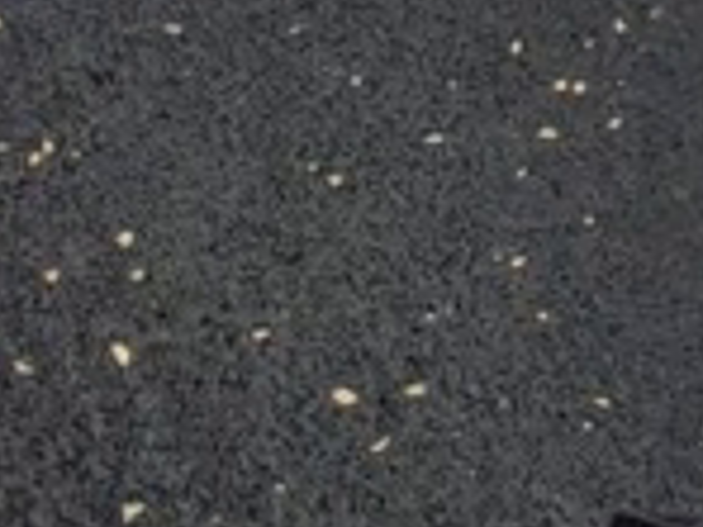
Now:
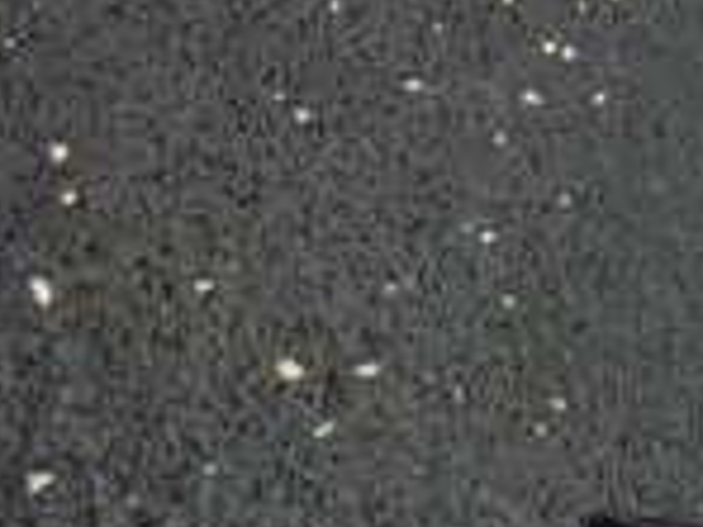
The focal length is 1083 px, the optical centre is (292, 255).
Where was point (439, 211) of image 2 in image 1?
[469, 245]
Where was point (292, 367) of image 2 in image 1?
[346, 394]
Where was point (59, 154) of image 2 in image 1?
[126, 240]
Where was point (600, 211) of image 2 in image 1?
[625, 224]
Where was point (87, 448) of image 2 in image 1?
[171, 479]
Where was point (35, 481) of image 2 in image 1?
[129, 511]
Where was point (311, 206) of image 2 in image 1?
[351, 256]
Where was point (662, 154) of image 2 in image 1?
[683, 164]
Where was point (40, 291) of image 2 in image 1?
[120, 354]
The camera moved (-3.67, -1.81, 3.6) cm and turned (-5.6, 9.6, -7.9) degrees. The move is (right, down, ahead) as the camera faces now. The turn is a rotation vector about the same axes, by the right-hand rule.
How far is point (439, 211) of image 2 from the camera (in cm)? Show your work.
Match in image 1: (469, 245)
Lens distortion: small
With the camera's turn undone = (469, 245) rotated by (5.6, -9.6, 7.9) degrees = (294, 151)
Shift in x = 294 - 439 = -145 px
Pixels from centre = 294 - 292 = 2 px
Depth = (focal length · move right - pixels from centre · move ahead) / shift = (1083 · (-3.67) - 2 · 3.6) / (-145) = (-3974.61 - 7.2) / (-145) = -3981.81 / (-145) = 27.5 cm
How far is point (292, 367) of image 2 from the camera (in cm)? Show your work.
Match in image 1: (346, 394)
Lens distortion: small
With the camera's turn undone = (346, 394) rotated by (5.6, -9.6, 7.9) degrees = (152, 282)
Shift in x = 152 - 292 = -140 px
Pixels from centre = 152 - 292 = -140 px
Depth = (focal length · move right - pixels from centre · move ahead) / shift = (1083 · (-3.67) - (-140) · 3.6) / (-140) = (-3974.61 - (-504)) / (-140) = -3470.61 / (-140) = 24.8 cm
